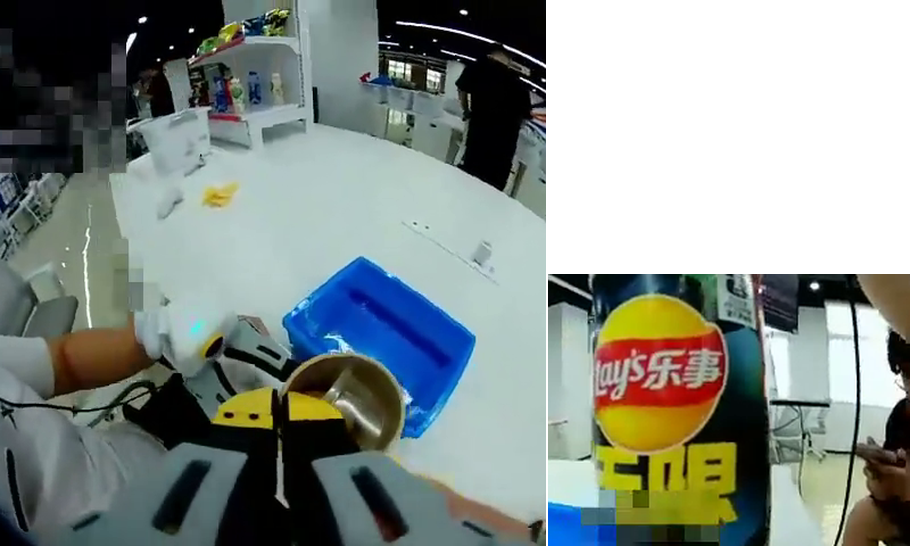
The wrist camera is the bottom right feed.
### Say the depth of pixel column 838, row 436. No need to be exact.
4258 mm from the camera.

### Pick the farther one: pixel column 558, row 362 or pixel column 676, row 457.
It's pixel column 558, row 362.

### What's the z-distance of the tall chip can at pixel column 679, row 476 from the camera? No need to be exact.
Maybe 73 mm.

### Which would the camera see as farther away: pixel column 617, row 455 or pixel column 843, row 355?
That's pixel column 843, row 355.

